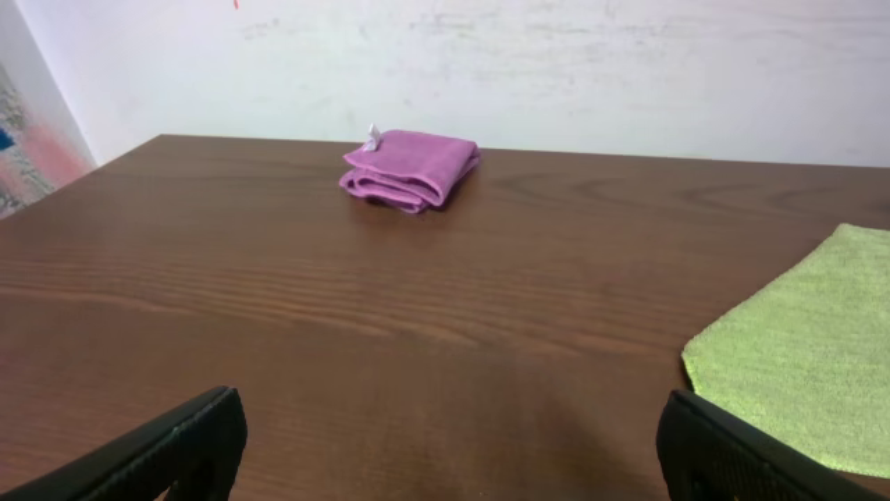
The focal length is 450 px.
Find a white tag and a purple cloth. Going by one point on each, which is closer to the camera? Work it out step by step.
White tag: at (371, 145), depth ≈ 50.0 cm
Purple cloth: at (406, 174), depth ≈ 45.1 cm
Compare the depths: 45.1 < 50.0
Answer: purple cloth
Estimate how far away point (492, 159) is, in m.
0.583
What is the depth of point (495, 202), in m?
0.490
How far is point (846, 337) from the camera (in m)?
0.320
